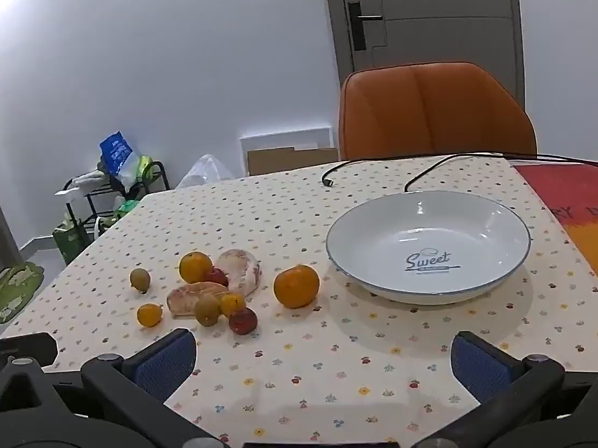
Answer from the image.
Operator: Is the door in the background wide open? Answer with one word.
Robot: No
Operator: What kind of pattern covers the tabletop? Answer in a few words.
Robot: Small scattered colored spots
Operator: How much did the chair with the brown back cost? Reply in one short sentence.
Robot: The photo can't tell us what the chair cost.
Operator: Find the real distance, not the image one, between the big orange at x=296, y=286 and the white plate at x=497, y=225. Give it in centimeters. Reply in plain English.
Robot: The 3D distance between the big orange at x=296, y=286 and the white plate at x=497, y=225 comes to 22.5 centimeters.
